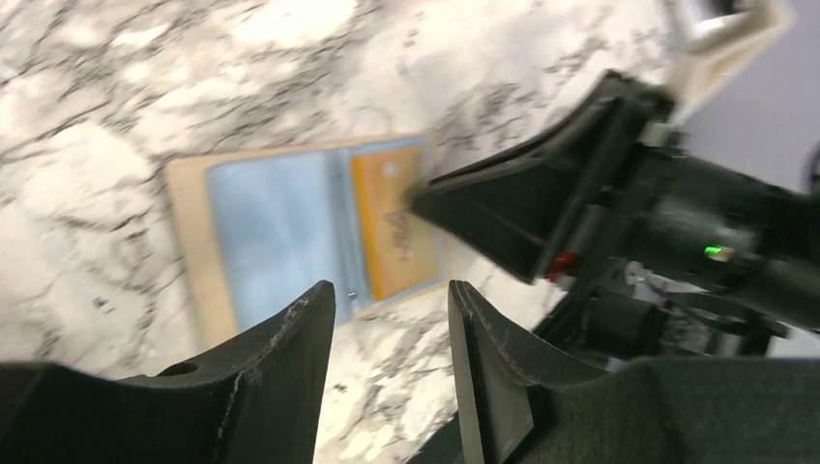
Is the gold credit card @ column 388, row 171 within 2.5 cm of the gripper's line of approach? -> no
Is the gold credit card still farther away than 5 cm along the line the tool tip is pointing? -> yes
